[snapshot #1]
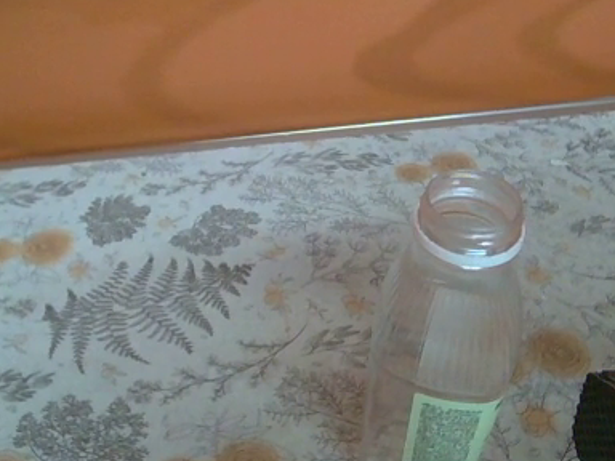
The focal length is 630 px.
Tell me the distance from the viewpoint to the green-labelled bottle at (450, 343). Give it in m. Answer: 0.248 meters
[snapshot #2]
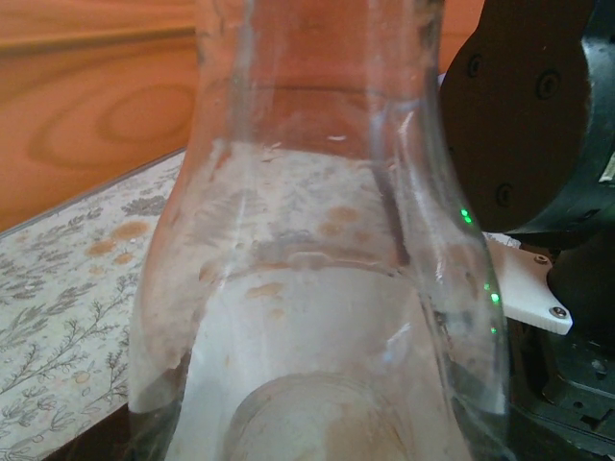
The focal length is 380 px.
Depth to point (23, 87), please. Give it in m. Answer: 0.455 meters
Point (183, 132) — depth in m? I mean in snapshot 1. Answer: 0.625 meters
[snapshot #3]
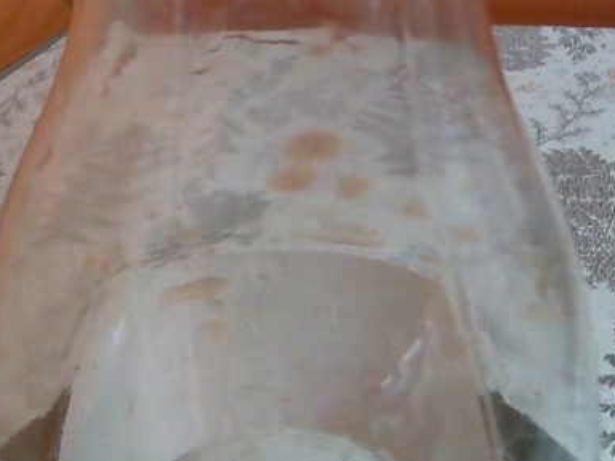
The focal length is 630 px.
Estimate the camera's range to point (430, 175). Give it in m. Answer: 0.372 meters
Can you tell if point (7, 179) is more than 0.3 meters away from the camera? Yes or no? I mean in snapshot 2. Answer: yes
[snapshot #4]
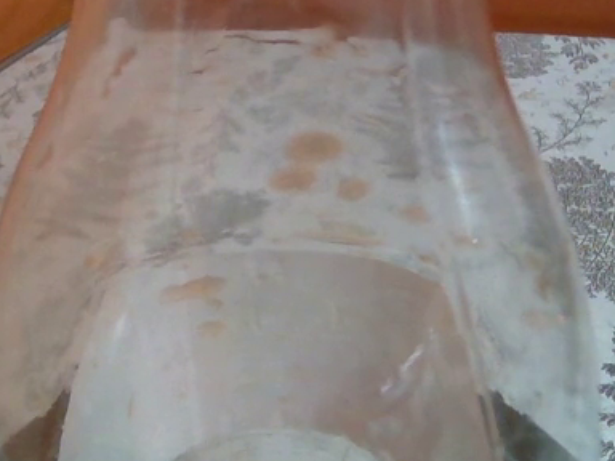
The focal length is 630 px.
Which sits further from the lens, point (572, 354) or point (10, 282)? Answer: point (10, 282)
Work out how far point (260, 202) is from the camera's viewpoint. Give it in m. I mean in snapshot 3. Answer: 0.365 meters
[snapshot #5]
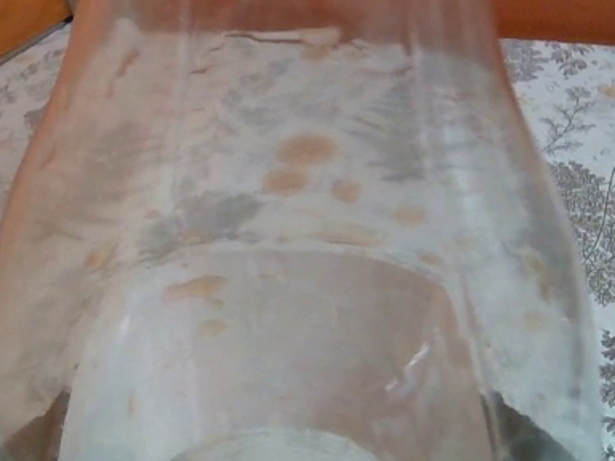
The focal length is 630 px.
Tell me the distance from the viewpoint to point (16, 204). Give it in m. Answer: 0.373 meters
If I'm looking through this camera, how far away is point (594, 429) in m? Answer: 0.249 meters
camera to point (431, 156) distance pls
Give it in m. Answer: 0.378 meters
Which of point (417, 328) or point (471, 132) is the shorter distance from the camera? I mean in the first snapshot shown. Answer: point (417, 328)
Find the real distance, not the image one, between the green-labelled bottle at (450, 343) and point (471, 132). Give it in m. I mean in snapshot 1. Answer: 0.397 meters
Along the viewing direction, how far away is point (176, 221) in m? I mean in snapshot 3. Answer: 0.359 meters
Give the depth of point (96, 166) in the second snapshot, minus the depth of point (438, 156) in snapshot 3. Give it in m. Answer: 0.179 meters
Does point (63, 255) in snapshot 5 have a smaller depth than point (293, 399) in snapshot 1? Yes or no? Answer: yes
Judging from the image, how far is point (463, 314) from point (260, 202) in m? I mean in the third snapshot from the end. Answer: 0.134 meters
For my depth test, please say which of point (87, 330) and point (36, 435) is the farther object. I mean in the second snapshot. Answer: point (87, 330)
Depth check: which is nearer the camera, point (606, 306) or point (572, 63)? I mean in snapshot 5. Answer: point (606, 306)
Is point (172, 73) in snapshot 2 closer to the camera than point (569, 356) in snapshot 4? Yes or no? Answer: no
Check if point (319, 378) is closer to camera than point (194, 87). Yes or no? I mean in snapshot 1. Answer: yes
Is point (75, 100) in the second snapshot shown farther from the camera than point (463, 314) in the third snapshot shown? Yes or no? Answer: yes
